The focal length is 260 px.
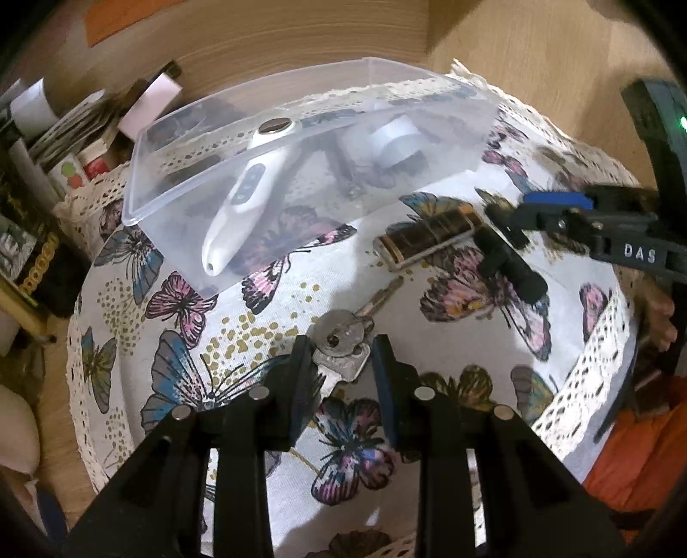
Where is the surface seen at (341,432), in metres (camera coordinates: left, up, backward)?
(0.001, -0.068, -0.103)

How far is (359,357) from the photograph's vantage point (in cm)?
12.1

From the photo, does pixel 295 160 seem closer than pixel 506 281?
Yes

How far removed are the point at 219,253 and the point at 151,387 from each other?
8.7cm

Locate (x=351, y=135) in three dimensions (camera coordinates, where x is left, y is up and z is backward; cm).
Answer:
(-0.4, 6.9, -11.5)

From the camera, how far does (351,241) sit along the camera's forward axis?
16.0cm

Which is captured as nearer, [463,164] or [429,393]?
[429,393]

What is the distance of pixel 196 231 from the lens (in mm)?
104

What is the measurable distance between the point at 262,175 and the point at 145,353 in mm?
121

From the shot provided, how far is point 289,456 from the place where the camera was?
9.5 centimetres

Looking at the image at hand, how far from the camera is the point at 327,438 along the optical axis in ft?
0.330

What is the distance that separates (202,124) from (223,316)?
0.620 ft

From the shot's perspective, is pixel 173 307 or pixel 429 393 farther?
pixel 173 307

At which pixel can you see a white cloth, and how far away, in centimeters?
(275, 309), 13.6 centimeters

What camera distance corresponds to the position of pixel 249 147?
0.581 feet

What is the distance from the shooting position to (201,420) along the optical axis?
6.7 cm

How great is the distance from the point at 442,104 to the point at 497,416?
16.3cm

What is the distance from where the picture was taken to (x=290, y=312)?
0.443ft
